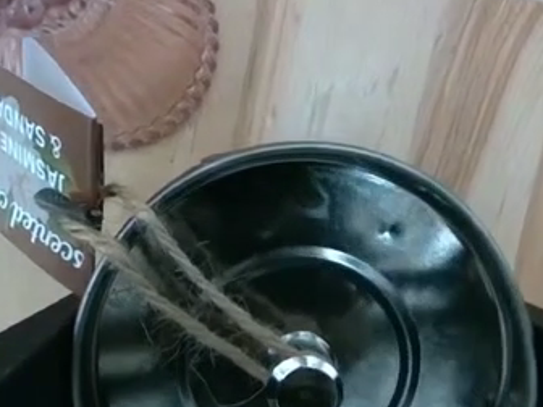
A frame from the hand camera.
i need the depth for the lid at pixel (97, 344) 0.080 meters
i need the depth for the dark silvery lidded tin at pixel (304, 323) 0.085 meters
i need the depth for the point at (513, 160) 0.173 meters
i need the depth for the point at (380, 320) 0.086 meters
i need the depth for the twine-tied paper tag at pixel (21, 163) 0.095 meters
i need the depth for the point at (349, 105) 0.167 meters
